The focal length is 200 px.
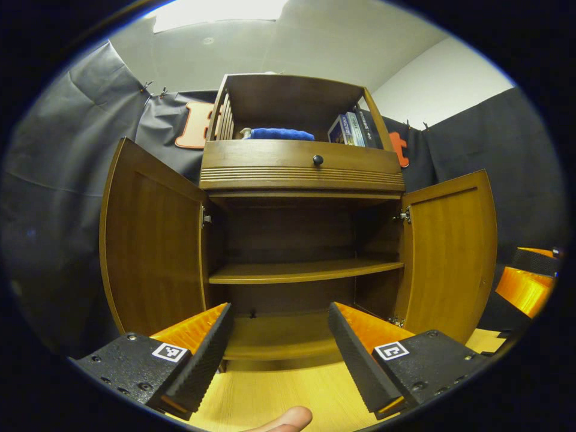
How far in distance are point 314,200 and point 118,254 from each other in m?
0.428

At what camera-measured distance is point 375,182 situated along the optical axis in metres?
0.449

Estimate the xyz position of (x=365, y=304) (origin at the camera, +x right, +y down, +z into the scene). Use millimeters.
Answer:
(314, 399, 649)

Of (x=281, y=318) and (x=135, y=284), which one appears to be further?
(x=281, y=318)

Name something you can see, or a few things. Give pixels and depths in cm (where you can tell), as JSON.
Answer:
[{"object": "shoe cabinet", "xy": [302, 174], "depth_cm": 42.3}, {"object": "pale wooden floor", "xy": [293, 390]}, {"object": "blue cloth", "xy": [281, 134], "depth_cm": 46.3}, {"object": "inner shelf", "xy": [305, 271]}]

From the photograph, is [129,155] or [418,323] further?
[418,323]

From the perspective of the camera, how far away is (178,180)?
27.0 centimetres

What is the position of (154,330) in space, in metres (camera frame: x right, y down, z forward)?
(-0.164, 0.161, 0.153)

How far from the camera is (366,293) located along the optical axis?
0.645m

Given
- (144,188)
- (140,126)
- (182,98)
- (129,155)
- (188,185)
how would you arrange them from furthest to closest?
(182,98)
(140,126)
(188,185)
(144,188)
(129,155)

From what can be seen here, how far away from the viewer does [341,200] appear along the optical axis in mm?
492

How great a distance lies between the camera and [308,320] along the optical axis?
64.0 centimetres

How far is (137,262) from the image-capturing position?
16.2cm

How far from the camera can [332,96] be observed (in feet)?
2.086

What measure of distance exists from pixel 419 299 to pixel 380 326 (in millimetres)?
430

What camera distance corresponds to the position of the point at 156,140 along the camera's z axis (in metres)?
0.626

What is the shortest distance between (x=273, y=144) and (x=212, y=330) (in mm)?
437

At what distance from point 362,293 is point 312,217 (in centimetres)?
41.1
